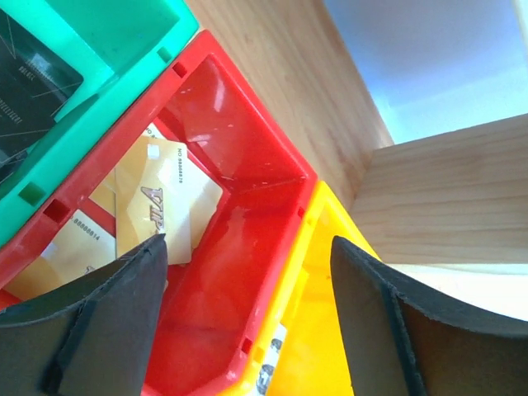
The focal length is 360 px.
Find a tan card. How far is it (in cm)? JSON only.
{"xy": [151, 177], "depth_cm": 23.8}
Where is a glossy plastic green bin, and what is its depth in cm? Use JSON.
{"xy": [120, 39], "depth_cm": 20.5}
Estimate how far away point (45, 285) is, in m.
0.187
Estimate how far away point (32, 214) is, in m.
0.124
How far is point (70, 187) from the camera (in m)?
0.131
